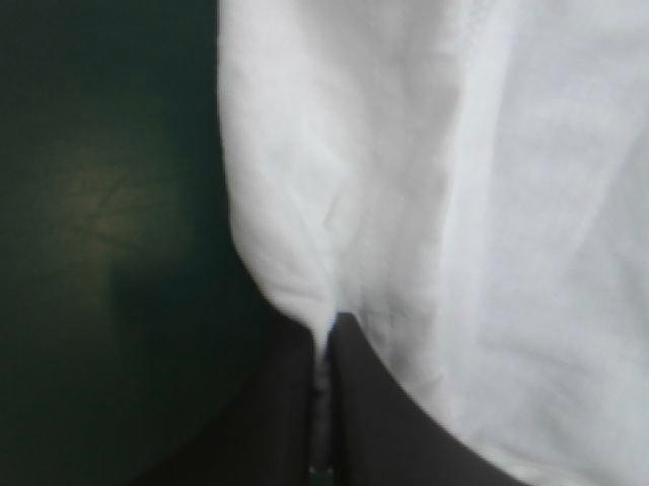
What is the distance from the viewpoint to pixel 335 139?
4.82 inches

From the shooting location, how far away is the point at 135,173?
0.11 meters

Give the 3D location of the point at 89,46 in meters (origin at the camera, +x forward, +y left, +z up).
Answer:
(0.108, 0.049, 0.037)

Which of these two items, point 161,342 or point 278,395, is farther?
point 161,342

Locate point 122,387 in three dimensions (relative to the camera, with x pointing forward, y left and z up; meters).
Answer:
(0.124, 0.049, -0.042)

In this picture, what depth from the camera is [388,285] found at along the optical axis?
4.89 inches

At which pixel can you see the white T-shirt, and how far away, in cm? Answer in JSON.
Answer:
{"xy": [426, 203], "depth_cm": 12.4}

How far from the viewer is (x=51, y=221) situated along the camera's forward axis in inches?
4.51

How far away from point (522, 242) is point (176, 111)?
0.09 m

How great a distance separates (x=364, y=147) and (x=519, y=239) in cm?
4.9

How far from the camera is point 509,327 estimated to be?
133 mm

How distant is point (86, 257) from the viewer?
4.56 inches

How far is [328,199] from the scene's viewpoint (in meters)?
0.12

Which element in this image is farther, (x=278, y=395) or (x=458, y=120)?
(x=458, y=120)

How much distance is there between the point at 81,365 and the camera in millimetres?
123

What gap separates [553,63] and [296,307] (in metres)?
0.09

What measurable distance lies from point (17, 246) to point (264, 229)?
0.187 feet

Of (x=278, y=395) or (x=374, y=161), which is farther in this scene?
(x=374, y=161)
